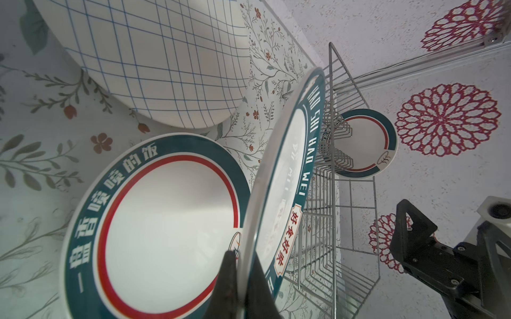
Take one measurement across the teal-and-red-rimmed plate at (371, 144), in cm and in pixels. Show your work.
Physical size ≈ 16.9 cm
Edges: (364, 108), (368, 177)
Size in pixels = √((368 - 364)² + (177 - 108)²) = 69 px
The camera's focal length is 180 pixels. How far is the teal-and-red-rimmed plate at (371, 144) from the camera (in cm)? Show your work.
Distance = focal length · physical size / size in pixels = 180 · 16.9 / 69 = 44.1 cm
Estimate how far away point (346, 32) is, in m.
0.492
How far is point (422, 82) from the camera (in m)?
0.569
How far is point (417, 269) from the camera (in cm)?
23.5
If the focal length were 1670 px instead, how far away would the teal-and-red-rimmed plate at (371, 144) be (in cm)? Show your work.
Distance = focal length · physical size / size in pixels = 1670 · 16.9 / 69 = 409.0 cm
